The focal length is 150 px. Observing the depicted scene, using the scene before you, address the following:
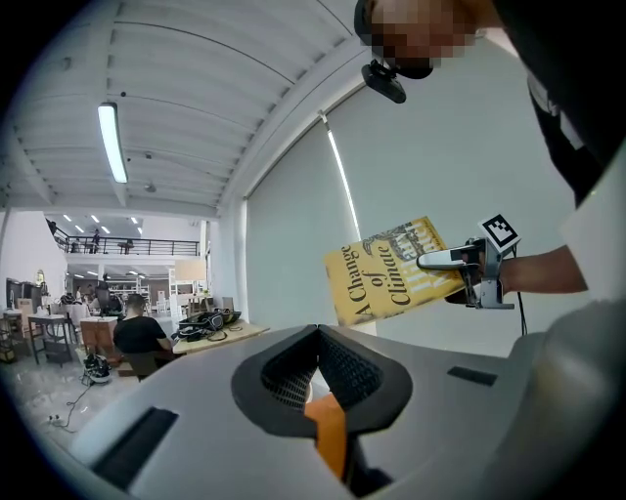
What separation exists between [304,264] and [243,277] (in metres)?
1.218

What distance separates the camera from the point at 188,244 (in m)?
4.902

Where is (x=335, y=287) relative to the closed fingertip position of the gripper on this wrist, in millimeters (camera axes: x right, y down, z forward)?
(33, 19, 181)

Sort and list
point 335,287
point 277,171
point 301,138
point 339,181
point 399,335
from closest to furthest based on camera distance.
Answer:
point 335,287 → point 399,335 → point 339,181 → point 301,138 → point 277,171

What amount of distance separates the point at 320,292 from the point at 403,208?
0.797 m

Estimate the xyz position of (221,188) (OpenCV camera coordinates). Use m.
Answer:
(-1.659, -1.115, 2.232)

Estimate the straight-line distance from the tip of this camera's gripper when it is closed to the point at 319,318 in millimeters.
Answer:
1102

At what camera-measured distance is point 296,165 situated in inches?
51.84

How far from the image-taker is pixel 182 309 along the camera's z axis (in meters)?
3.932

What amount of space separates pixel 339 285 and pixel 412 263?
14.5 centimetres

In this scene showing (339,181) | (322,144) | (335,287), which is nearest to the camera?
(335,287)

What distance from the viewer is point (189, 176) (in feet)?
5.592

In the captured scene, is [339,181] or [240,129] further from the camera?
[240,129]

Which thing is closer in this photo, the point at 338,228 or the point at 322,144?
the point at 338,228

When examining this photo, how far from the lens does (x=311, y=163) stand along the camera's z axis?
46.49 inches

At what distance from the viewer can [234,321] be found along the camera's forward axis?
144.0 cm

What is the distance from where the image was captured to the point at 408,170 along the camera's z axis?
2.176 ft

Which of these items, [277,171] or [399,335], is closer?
[399,335]

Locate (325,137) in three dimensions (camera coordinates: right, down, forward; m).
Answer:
(0.081, -0.985, 1.075)

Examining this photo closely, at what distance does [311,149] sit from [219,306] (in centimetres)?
323.6

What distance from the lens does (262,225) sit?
1.732 meters

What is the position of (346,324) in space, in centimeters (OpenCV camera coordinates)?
(5.5, 13.0, 24.5)

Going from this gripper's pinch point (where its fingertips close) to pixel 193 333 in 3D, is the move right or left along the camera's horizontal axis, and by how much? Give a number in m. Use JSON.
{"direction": "left", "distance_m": 0.977}

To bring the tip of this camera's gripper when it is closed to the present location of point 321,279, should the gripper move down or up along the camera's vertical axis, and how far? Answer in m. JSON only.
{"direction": "down", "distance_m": 0.156}

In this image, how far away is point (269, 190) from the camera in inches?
65.16

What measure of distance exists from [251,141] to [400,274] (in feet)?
6.889

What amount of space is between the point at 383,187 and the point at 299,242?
778mm
